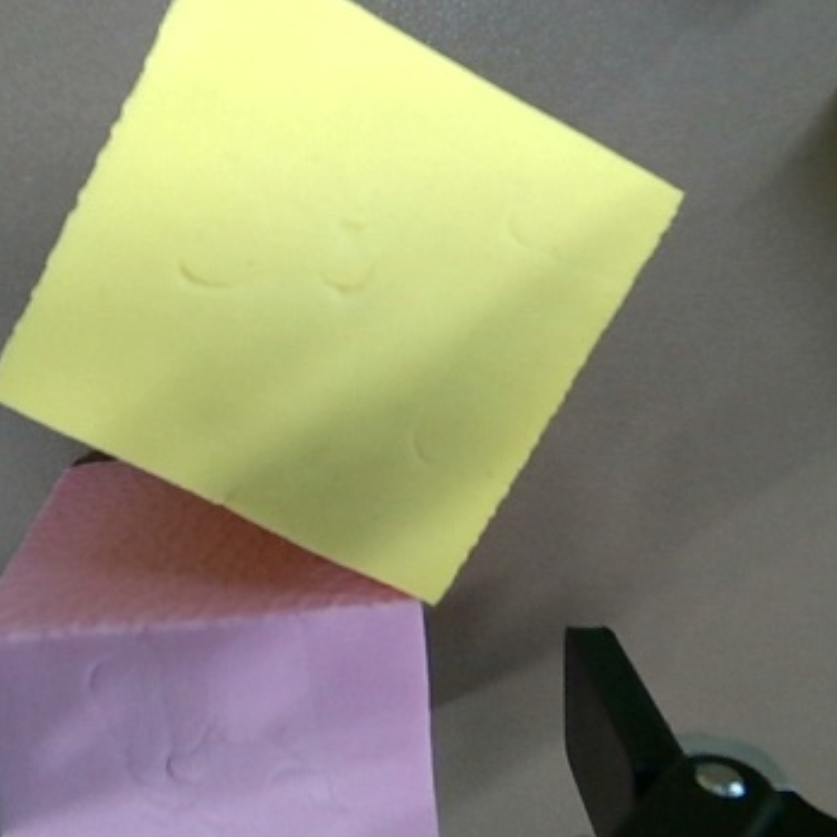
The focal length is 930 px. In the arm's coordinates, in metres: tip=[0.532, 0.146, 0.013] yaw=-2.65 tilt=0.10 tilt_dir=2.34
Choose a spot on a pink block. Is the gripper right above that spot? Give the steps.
Pink block: at (210, 749)
Going straight down, the gripper lands at: (290, 648)
Error right in the picture ≈ -0.009 m
Error up in the picture ≈ 0.014 m (as if seen from straight overhead; perspective puts the point's pixel below the landing spot)
Picture right, in the arm's axes = (cos(yaw), sin(yaw)) = (cos(-2.65), sin(-2.65)) = (-0.882, -0.472)
Picture up, in the arm's axes = (-sin(yaw), cos(yaw)) = (0.472, -0.882)
Move = error right × picture right + error up × picture up = -0.009 × (-0.882, -0.472) + 0.014 × (0.472, -0.882) = (0.015, -0.008) m
New position = tip + move = (0.532, 0.146) + (0.015, -0.008) = (0.547, 0.138) m
Distance to move = √(0.015² + (-0.008)²) = 0.017 m
Lined up (within 0.02 m)? 0.017 < 0.02, so yes
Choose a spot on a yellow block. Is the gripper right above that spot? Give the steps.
Yellow block: at (335, 357)
Going straight down, the gripper lands at: (290, 648)
Error right in the picture ≈ 0.008 m
Error up in the picture ≈ 0.065 m
Picture right, in the arm's axes = (cos(yaw), sin(yaw)) = (cos(-2.65), sin(-2.65)) = (-0.882, -0.472)
Picture up, in the arm's axes = (-sin(yaw), cos(yaw)) = (0.472, -0.882)
Move = error right × picture right + error up × picture up = 0.008 × (-0.882, -0.472) + 0.065 × (0.472, -0.882) = (0.024, -0.061) m
New position = tip + move = (0.532, 0.146) + (0.024, -0.061) = (0.556, 0.085) m
Distance to move = √(0.024² + (-0.061)²) = 0.066 m
Lined up (within 0.02 m)? 0.066 ≥ 0.02, so no
